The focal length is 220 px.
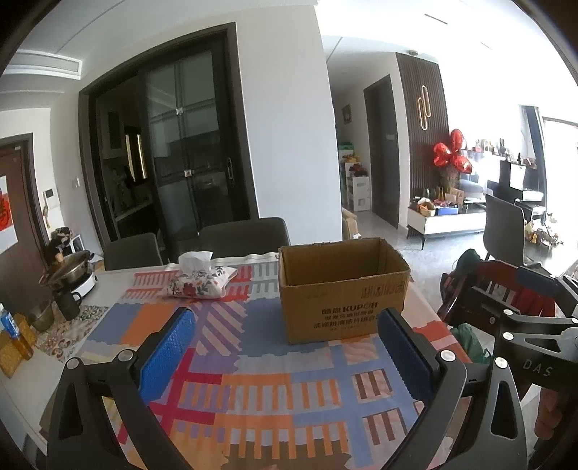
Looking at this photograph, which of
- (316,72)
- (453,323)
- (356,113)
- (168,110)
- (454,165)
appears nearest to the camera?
(453,323)

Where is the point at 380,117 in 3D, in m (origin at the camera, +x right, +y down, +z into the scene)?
(1.400, -1.901, 2.690)

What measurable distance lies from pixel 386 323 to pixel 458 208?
8.976ft

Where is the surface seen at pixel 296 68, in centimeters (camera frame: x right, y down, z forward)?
(6.9, -119.9, 115.6)

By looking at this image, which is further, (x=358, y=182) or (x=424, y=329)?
(x=358, y=182)

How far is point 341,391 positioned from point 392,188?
10.206 feet

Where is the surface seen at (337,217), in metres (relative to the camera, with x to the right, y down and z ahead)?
(0.380, -0.208, 1.600)

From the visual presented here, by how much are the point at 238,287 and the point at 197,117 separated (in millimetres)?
1377

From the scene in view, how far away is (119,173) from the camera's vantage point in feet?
7.739

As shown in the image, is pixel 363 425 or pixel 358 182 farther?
pixel 358 182

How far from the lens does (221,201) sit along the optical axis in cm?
161.3

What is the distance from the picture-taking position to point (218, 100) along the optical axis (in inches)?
50.79

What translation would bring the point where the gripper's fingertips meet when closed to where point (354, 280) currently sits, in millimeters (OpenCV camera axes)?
(110, 21, 212)

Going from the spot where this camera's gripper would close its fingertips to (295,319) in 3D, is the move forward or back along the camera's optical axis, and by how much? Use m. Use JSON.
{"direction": "forward", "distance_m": 0.250}

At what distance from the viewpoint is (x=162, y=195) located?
1.558 metres

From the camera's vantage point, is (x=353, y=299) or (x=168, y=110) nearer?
(x=353, y=299)

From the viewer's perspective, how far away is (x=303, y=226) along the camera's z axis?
160.9 centimetres

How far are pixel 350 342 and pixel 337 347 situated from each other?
0.031m

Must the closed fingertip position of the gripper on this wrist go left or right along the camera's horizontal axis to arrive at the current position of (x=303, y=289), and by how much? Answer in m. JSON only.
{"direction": "right", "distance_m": 0.029}

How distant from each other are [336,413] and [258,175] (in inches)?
55.67

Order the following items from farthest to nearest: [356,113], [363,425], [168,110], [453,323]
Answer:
[356,113] → [168,110] → [453,323] → [363,425]

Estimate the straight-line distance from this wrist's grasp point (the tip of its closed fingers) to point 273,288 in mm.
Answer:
490

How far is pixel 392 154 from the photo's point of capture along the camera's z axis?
104.63 inches

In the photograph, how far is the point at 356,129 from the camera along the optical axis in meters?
3.579

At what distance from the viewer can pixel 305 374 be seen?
0.345 meters

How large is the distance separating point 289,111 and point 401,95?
5.436 ft

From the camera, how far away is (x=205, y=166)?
1498 mm
